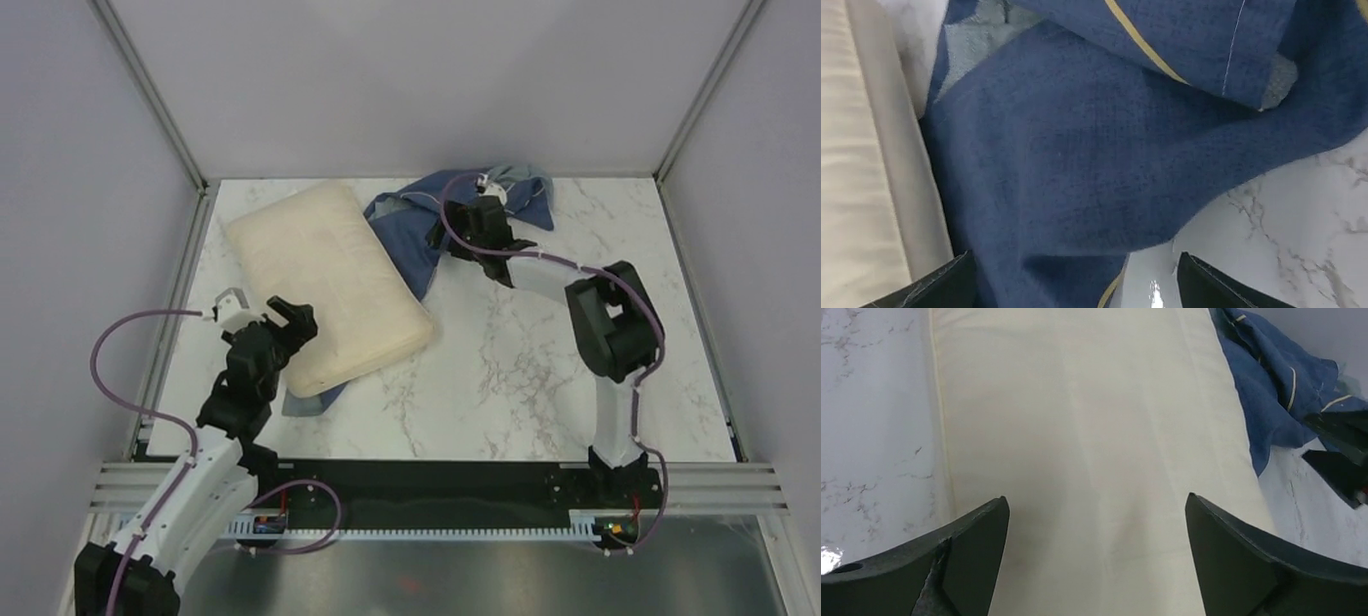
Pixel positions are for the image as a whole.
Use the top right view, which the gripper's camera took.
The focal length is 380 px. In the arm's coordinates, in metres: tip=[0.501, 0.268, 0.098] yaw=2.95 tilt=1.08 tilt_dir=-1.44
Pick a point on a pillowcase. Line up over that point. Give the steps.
Pillowcase: pixel (1092, 151)
Where the gripper would land: (1147, 261)
Gap right in the image: about -0.012 m
Gap up in the image: about 0.057 m
Image right, in the arm's axes = (cos(yaw), sin(yaw)) = (cos(2.95), sin(2.95)) = (-0.982, 0.190)
Image up, in the arm's axes = (-sin(yaw), cos(yaw)) = (-0.190, -0.982)
Move = gap right * image right + gap up * image up = -0.012 * (-0.982, 0.190) + 0.057 * (-0.190, -0.982) = (0.001, -0.058) m
New position = tip + move = (0.501, 0.268) + (0.001, -0.058) = (0.502, 0.210) m
Length of the move = sqrt(0.001^2 + (-0.058)^2) = 0.058 m
Lined up before the move (within 0.02 m)? 0.058 >= 0.02, so no
